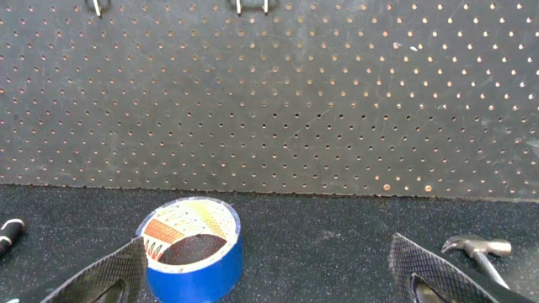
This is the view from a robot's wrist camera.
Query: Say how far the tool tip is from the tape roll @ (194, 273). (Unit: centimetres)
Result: Around 13.6 centimetres.
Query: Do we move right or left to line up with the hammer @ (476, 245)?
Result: Right.
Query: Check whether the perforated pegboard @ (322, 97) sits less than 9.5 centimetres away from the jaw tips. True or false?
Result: False.
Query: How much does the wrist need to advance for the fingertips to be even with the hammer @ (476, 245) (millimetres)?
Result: Around 122 millimetres.
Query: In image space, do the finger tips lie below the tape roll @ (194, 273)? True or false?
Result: False.
